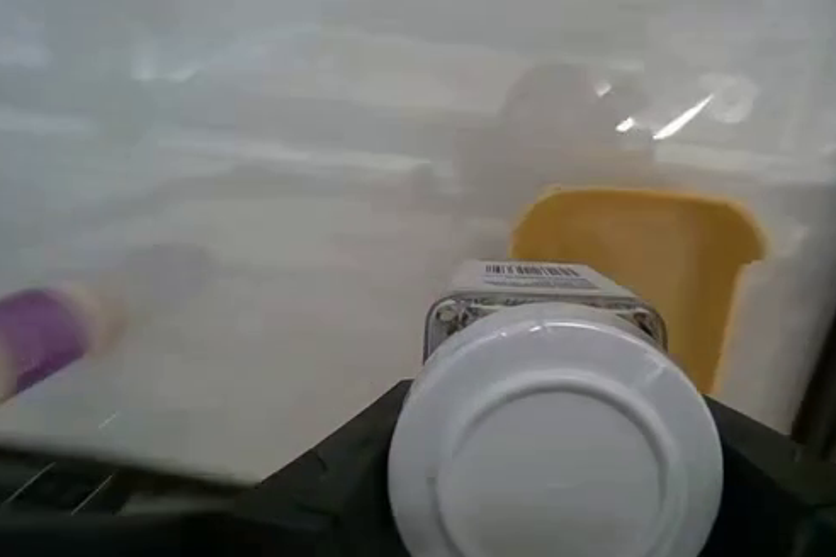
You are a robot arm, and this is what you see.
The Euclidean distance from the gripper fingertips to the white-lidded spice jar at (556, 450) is 3.8 cm.
